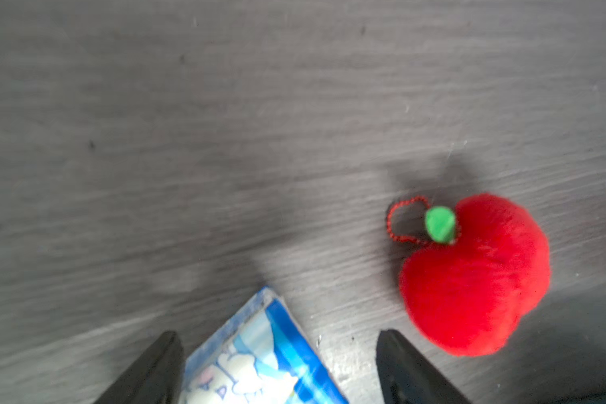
> Work out how the tool tip must move in its own frame to touch the light blue pack. (in cm) Format: JSON Use signs: + is right and down and forward.
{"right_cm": -0.6, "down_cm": 0.8, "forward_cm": -0.6}
> How distant is the red plush apple from the gripper fingertips (cm)? Format: JSON
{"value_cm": 9.1}
